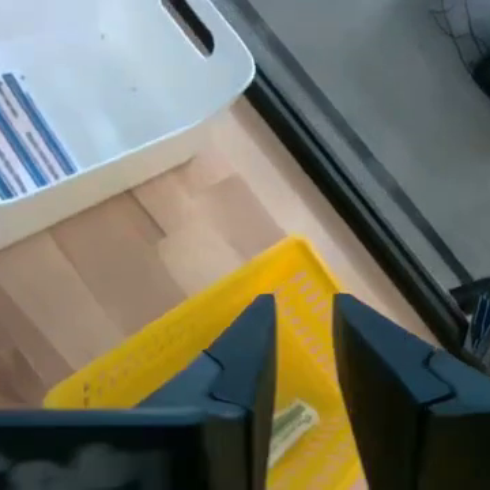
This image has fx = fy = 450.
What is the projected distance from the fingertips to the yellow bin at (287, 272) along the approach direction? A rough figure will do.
14 centimeters
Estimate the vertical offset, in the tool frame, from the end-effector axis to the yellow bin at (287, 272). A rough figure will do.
Down 5 centimeters
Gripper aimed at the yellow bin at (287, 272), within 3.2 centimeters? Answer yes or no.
No
